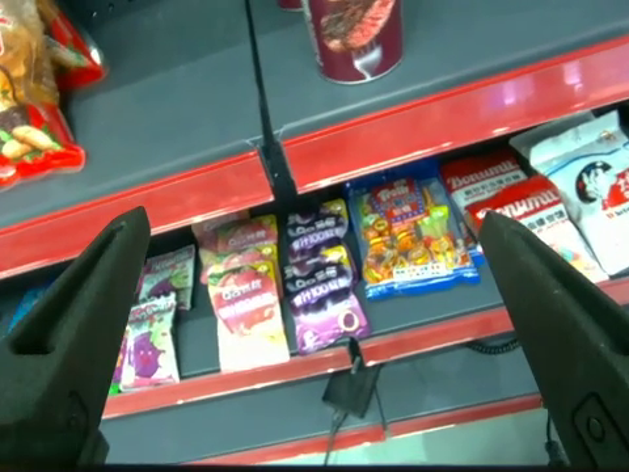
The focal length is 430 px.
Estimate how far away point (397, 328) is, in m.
0.63
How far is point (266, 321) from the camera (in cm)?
67.8
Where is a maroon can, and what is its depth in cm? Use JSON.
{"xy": [354, 25], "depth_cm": 27.4}
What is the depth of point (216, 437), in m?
1.02
